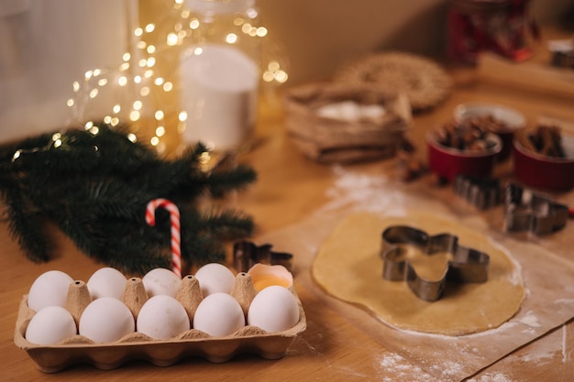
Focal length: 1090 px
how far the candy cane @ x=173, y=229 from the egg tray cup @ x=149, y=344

roughly 16.2 centimeters

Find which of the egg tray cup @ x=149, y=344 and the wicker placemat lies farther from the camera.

the wicker placemat

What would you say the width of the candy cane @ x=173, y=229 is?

roughly 3.1 centimeters

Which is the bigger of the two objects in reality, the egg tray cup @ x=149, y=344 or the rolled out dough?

the egg tray cup

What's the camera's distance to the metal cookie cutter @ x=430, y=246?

roughly 116.0 centimeters

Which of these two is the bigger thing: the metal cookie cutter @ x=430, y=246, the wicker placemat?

the wicker placemat

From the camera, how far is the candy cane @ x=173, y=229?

roughly 109.1 centimeters

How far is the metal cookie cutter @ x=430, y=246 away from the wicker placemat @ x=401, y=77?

roughly 43.8 centimeters

